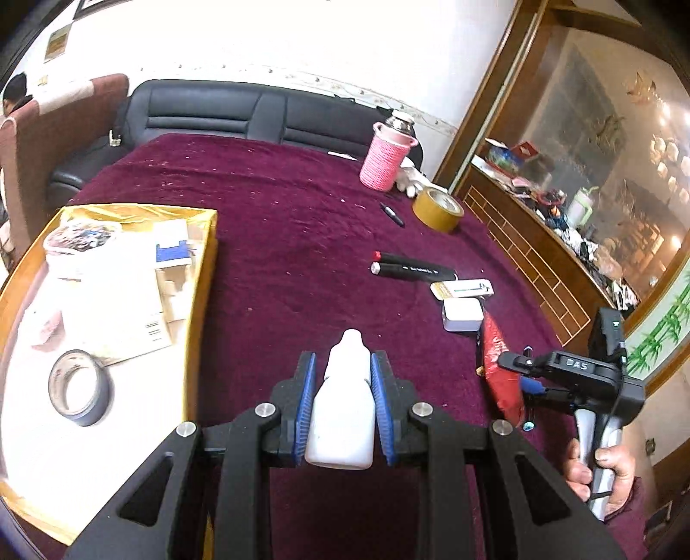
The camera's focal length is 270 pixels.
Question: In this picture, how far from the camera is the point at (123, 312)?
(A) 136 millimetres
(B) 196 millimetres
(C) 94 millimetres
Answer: A

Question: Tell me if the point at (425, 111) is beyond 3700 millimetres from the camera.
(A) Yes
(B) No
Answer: B

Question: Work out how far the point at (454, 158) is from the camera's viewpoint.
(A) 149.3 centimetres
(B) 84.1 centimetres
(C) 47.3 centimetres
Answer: A

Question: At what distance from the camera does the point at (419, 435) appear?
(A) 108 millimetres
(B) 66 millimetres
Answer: B

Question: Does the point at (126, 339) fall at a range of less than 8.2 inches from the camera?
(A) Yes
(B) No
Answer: A

